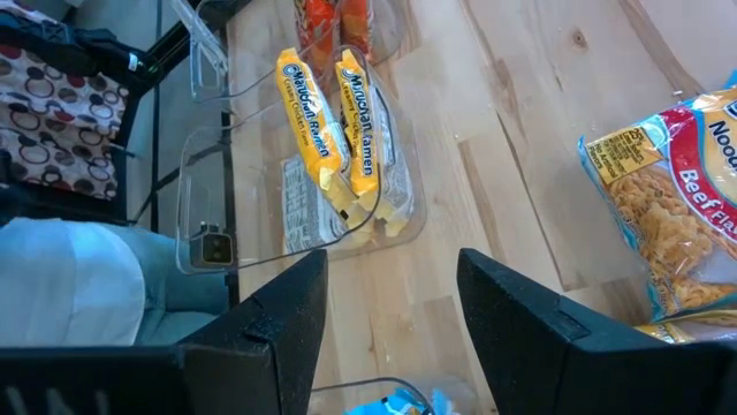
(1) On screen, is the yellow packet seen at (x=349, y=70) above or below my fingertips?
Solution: above
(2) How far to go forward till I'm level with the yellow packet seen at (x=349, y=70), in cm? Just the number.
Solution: 23.5
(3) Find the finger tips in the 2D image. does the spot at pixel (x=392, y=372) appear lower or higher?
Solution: lower
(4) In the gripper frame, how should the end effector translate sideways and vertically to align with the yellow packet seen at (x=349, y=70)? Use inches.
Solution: 1.0 to the left, 2.0 up
